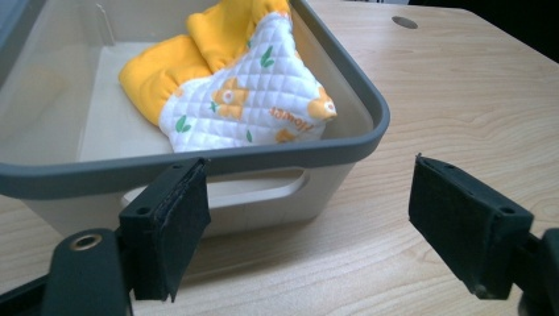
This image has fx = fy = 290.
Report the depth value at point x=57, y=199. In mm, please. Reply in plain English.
Point x=57, y=199 sits 109 mm from the camera.
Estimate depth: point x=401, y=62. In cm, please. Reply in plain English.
Point x=401, y=62 has a depth from the camera of 40.7 cm.
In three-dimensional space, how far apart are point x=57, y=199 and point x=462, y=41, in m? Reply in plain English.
The distance separating point x=57, y=199 and point x=462, y=41 is roughly 0.612 m.
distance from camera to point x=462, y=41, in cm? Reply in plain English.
Point x=462, y=41 appears at a camera distance of 50.5 cm.
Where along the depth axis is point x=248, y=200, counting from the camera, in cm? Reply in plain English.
From the viewpoint of this photo, point x=248, y=200 is 15.1 cm away.
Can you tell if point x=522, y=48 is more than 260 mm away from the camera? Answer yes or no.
yes
